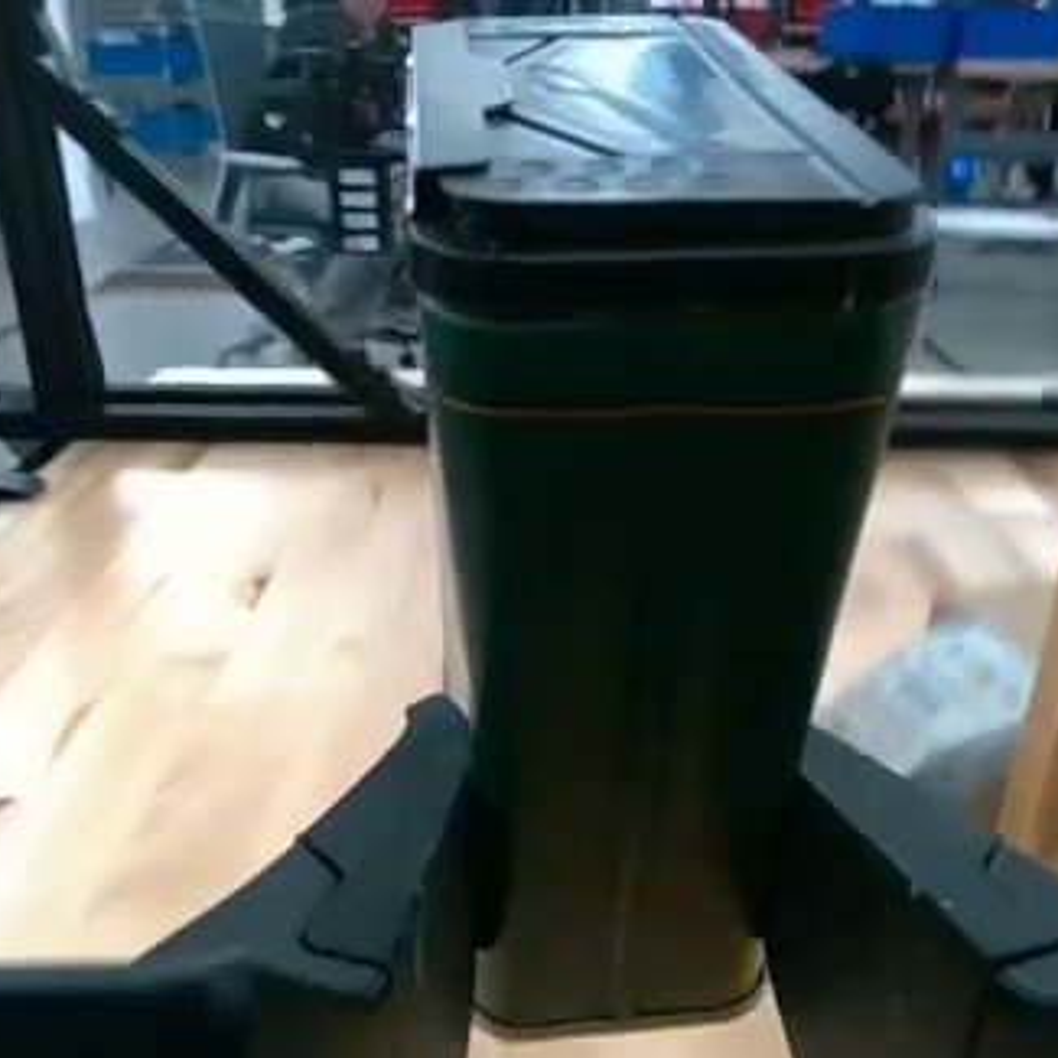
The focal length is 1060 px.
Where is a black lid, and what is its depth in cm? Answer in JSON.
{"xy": [633, 161], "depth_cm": 6.5}
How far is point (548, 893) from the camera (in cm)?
9.1
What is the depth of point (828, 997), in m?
0.082
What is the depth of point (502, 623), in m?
0.075
